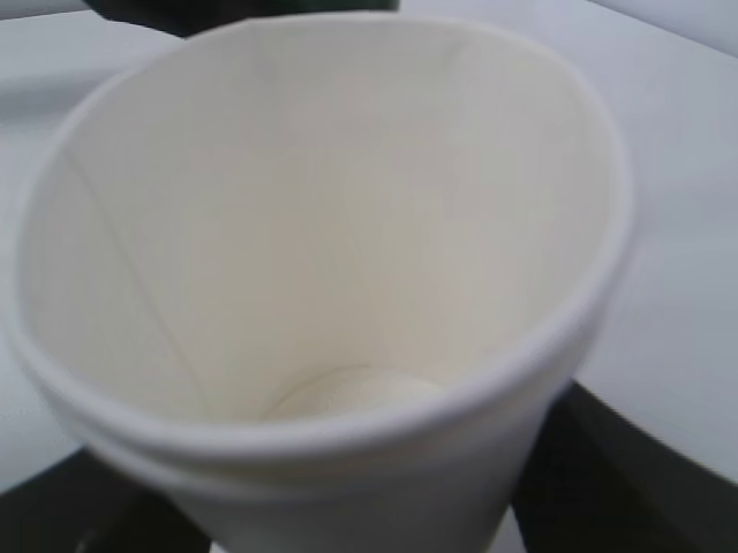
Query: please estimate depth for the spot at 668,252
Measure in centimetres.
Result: 25.3 centimetres
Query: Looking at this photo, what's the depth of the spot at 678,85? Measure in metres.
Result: 0.419 metres
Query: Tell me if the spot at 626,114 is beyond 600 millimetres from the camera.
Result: no
